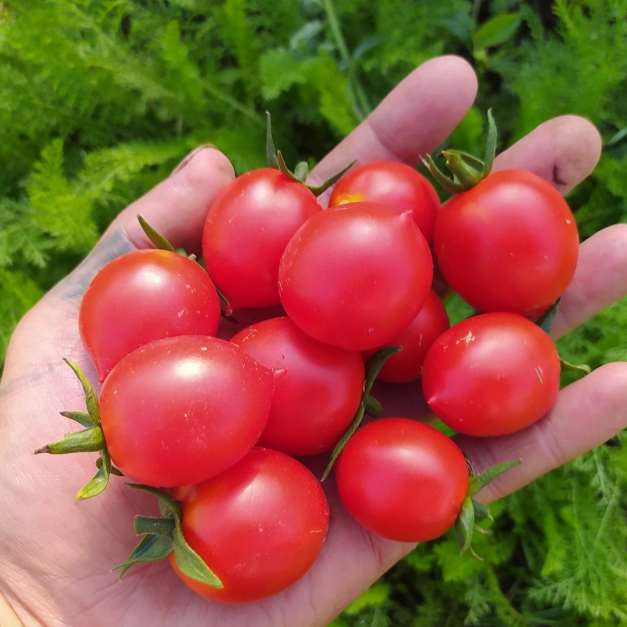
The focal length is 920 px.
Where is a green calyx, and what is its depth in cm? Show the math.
Position in the image: (86, 438)
Edge pixels: (73, 362), (93, 495)
Size in pixels = sqrt((93 - 73)^2 + (495 - 362)^2) = 134 px
Physical size ≈ 2.3 cm
Distance = focal length * physical size / size in pixels = 920 * 2.3 / 134 = 15.8 cm
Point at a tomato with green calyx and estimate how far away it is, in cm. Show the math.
Position in the image: (174, 413)
Edge pixels: (39, 452), (279, 373)
Size in pixels = sqrt((279 - 39)^2 + (452 - 373)^2) = 253 px
Physical size ≈ 4.5 cm
Distance = focal length * physical size / size in pixels = 920 * 4.5 / 253 = 16.4 cm
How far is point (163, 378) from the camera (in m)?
0.16
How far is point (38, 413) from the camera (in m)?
0.20
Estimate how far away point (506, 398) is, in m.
0.18
